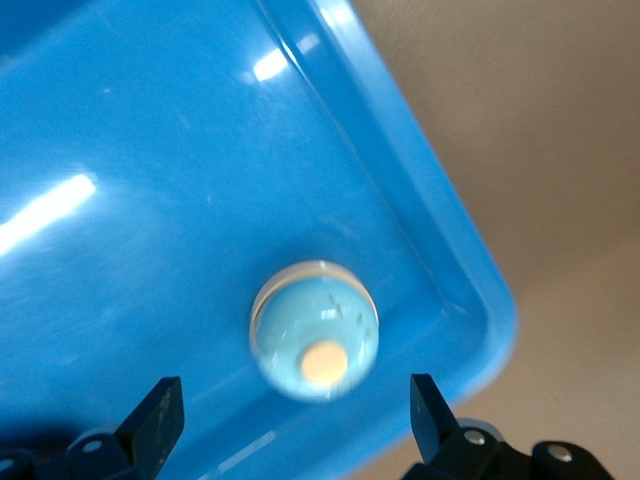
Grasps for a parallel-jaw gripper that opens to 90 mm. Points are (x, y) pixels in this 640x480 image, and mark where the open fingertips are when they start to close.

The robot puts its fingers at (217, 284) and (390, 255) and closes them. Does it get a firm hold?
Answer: No

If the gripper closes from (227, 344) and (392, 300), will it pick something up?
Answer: Yes

